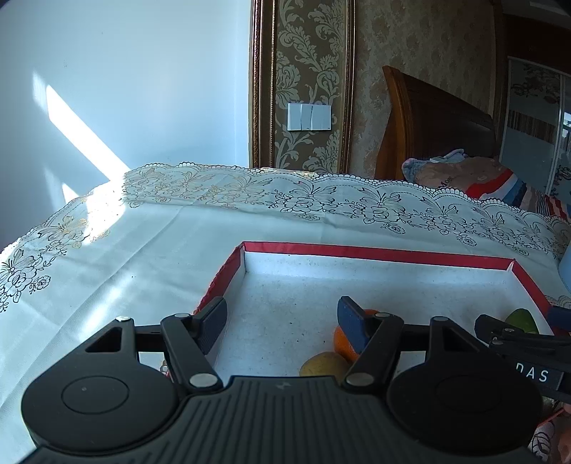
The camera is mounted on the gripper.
Camera-to-point at column 95, row 67 range, in inches? Just the number.

18.7

Assess if the point at column 431, row 267 is at a larger distance from the camera than the point at column 435, row 160. Reply YES or NO.

NO

How far back from the lens is the point at column 333, row 328, in inches? Just the number.

7.9

Next, the distance between the point at column 361, row 237 and the point at column 439, row 266. Give it in inches. Just the number.

4.4

